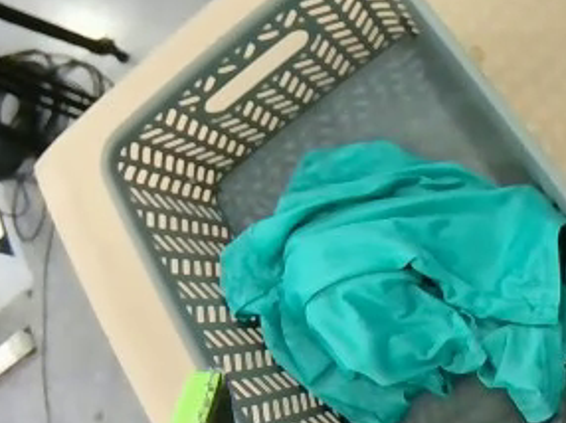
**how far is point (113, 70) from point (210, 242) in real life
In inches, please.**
~54.1 inches

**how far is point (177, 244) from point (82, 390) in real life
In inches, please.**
~53.8 inches

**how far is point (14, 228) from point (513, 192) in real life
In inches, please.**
~66.1 inches

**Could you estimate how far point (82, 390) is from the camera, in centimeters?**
~169.3 centimeters

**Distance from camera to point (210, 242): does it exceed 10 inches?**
Yes

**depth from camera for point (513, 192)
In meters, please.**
~0.427 meters

